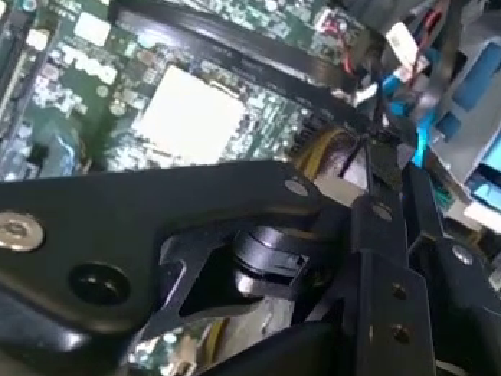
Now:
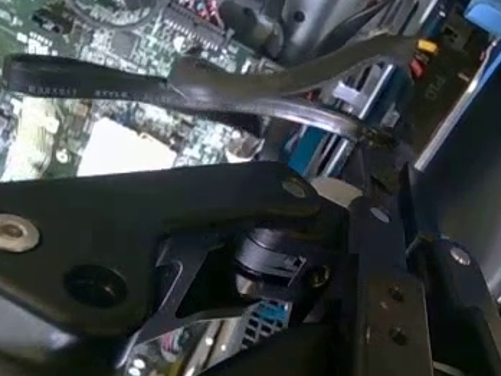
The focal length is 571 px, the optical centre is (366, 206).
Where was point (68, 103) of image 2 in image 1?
[129, 50]
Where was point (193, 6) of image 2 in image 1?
out of view
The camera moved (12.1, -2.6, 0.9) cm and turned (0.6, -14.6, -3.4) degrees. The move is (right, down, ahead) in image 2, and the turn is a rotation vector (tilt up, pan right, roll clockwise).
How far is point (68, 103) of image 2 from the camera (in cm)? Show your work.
Same point in image 1: (129, 50)
Lens distortion: small
Without the rotation = (129, 50) rotated by (-0.6, 14.6, 3.4) degrees = (295, 58)
Disparity in x = 295 - 68 = 227 px
Pixels from centre = 295 - 366 = -71 px
Depth = (focal length · move right - pixels from centre · move ahead) / disparity = (571 · 12.1 - (-71) · 0.9) / 227 = (6909.1 - (-63.9)) / 227 = 6973 / 227 = 30.7 cm
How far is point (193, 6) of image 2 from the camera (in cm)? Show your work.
Same point in image 1: out of view, so can't triangulate
Depth by eye ≈ 27.4 cm
